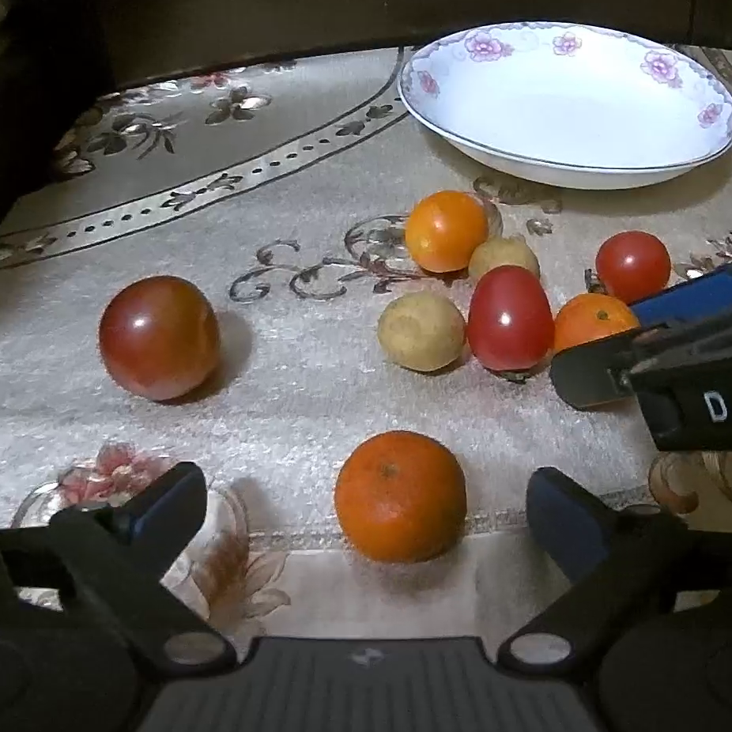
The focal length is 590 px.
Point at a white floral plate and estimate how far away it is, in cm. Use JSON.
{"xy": [551, 103], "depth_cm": 30.5}
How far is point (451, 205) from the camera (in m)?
0.215
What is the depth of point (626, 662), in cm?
5.4
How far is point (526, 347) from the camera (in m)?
0.179
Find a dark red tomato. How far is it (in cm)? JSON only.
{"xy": [511, 321], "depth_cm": 17.8}
